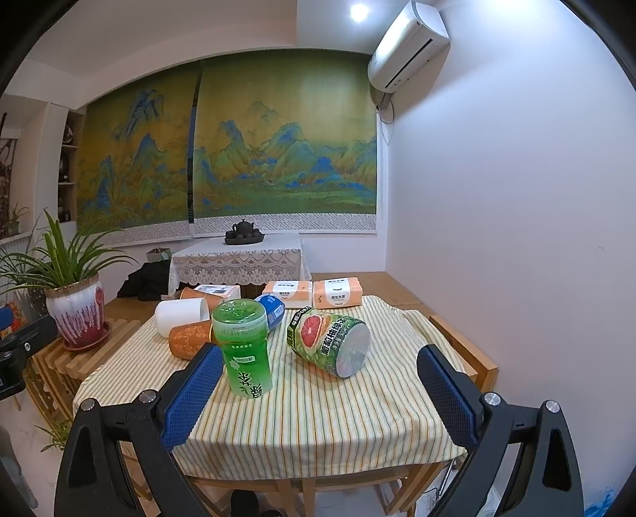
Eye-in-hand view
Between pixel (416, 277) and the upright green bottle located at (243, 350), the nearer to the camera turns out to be the upright green bottle located at (243, 350).
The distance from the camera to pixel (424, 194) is 1.31 m.
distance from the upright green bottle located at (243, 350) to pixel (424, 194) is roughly 1.39 m
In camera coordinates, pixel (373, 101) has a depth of 1.63 m.
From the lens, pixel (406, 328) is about 0.50 m away.
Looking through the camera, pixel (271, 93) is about 1.54 m away.
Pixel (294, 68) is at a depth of 1.49 m.
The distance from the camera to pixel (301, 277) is 1.22 m.
